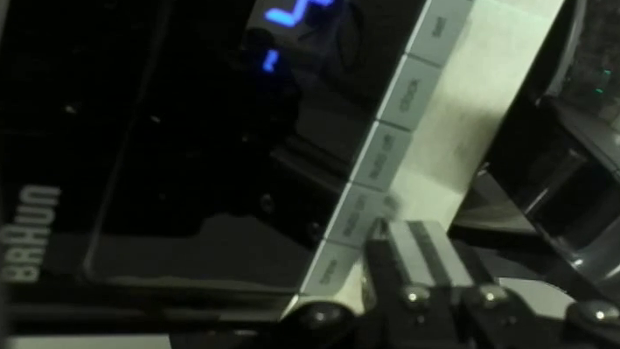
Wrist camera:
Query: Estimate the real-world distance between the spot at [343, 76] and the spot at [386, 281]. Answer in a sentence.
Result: Between the spot at [343, 76] and the spot at [386, 281], the distance is 4.5 cm.
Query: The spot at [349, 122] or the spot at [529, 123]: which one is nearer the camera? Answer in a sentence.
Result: Checking the spot at [349, 122] against the spot at [529, 123], the one with less depth is the spot at [349, 122].
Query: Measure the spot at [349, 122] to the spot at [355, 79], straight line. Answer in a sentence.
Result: The distance of the spot at [349, 122] from the spot at [355, 79] is about 1.0 cm.
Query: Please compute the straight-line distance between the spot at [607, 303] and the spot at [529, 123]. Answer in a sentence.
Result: The direct distance between the spot at [607, 303] and the spot at [529, 123] works out to 8.1 cm.
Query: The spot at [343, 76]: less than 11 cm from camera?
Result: no
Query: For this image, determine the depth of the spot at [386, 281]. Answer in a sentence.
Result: The distance between the lens and the spot at [386, 281] is 13.9 cm.
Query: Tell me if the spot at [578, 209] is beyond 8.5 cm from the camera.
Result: yes
